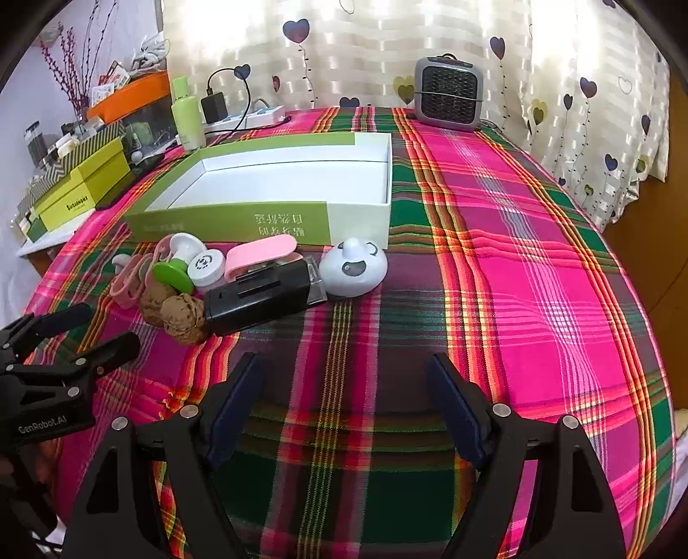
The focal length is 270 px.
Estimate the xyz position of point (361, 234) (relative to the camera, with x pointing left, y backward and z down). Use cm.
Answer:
(-1.2, -16.8, -3.5)

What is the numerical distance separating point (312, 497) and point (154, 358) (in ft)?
0.393

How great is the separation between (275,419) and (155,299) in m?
0.100

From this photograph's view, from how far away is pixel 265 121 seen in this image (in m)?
0.424

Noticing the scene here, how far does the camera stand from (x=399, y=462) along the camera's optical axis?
0.091 meters

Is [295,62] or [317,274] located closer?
[317,274]

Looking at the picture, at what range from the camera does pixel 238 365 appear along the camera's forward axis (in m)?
0.098

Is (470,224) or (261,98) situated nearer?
(470,224)

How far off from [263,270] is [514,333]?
14.5 cm

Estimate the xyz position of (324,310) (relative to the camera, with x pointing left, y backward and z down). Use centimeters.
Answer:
(1.0, -14.5, 1.2)

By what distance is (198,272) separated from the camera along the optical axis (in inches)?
5.78

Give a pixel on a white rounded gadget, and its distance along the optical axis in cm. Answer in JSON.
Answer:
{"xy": [355, 269], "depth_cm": 13.8}

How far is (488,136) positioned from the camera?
36.7 cm

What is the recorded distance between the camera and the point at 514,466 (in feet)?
0.149

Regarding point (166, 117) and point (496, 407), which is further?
point (166, 117)

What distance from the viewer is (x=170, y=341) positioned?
136mm

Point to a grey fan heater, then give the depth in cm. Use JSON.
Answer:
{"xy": [447, 101], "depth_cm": 33.2}

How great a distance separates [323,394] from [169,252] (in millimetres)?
159

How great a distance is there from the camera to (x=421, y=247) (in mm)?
173
